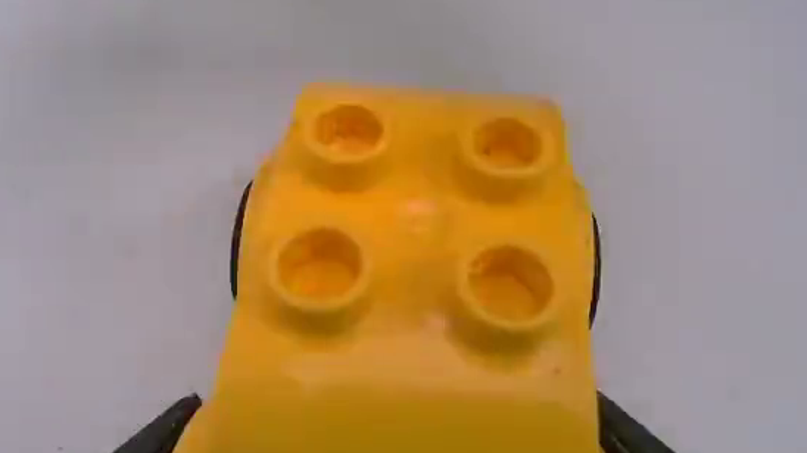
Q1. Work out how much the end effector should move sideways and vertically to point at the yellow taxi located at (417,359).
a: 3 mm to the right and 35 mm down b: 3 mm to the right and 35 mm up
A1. b

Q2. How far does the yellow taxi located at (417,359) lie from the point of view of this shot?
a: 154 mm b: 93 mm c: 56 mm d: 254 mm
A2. c

